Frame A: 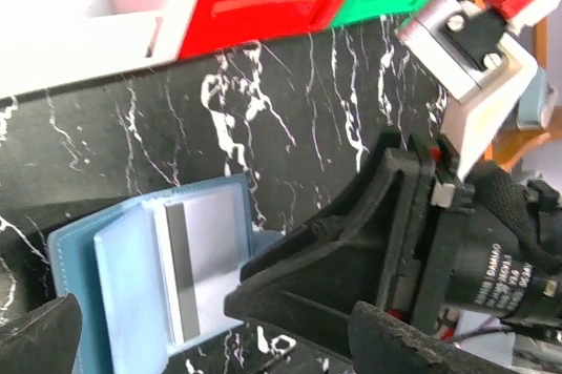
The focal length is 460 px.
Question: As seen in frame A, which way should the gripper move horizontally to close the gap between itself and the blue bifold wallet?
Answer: Left

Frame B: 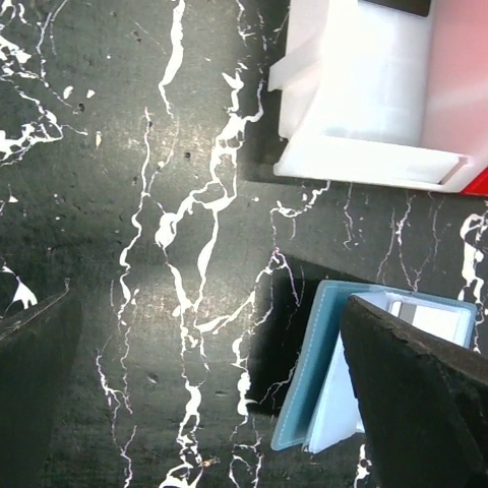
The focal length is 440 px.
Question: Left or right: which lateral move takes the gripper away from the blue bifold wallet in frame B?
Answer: Left

